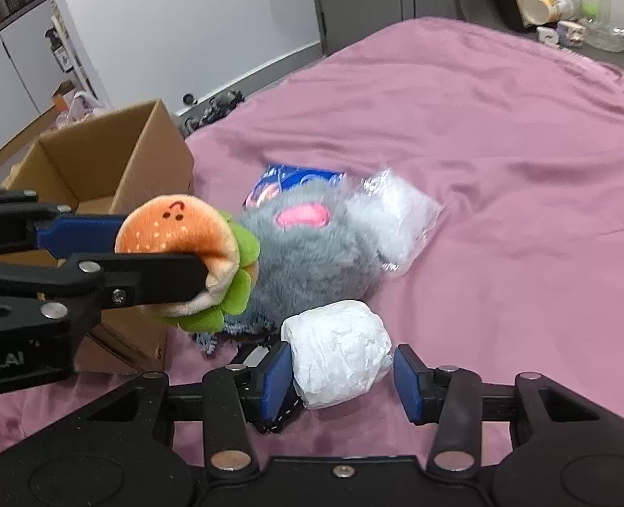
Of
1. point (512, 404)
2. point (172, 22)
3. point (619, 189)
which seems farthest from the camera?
point (172, 22)

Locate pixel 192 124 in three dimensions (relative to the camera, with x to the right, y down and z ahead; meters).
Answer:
(-0.397, -0.421, 1.163)

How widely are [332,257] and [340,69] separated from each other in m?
0.340

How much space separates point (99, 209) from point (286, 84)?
0.865ft

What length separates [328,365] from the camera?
13.8 cm

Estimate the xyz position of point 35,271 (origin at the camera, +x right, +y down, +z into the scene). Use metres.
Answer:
(-0.077, 0.005, 0.085)

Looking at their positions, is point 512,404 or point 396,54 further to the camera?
point 396,54

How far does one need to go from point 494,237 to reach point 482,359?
3.80 inches

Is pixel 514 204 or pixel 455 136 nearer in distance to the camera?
pixel 514 204

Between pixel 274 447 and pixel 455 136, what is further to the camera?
pixel 455 136

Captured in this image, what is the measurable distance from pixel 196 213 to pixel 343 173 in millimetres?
187

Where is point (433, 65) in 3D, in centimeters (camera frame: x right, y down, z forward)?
(14.4, -23.1, 40.7)

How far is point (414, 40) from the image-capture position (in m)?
0.458

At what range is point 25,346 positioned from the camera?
6.8 cm

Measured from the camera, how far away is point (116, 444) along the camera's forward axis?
2.24 inches

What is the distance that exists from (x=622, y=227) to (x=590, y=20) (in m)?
0.626

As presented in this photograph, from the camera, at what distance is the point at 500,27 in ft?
1.885

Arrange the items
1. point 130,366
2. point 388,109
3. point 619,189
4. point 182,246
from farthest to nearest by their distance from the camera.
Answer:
point 388,109 → point 619,189 → point 130,366 → point 182,246

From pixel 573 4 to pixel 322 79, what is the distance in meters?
0.632

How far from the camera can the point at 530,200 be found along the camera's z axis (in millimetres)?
264

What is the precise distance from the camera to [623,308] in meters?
0.187

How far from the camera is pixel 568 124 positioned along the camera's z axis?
306mm

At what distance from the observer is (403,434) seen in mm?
181
